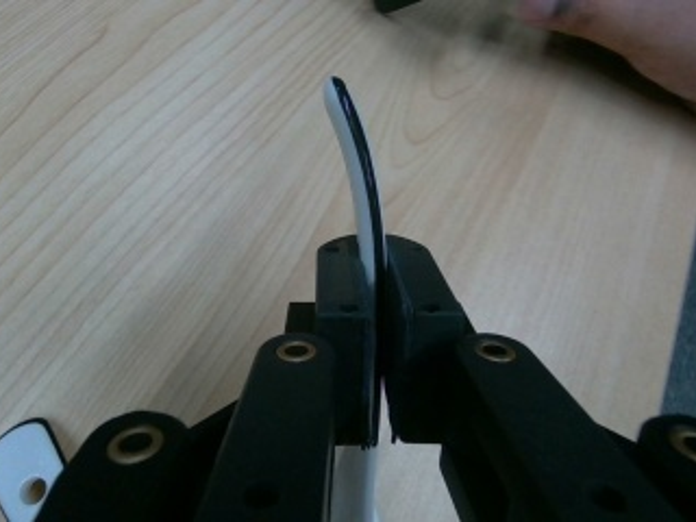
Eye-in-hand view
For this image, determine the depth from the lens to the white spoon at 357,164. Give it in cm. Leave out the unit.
9.7
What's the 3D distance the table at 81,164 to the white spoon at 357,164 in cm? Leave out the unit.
11.6
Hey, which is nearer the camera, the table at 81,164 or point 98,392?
point 98,392
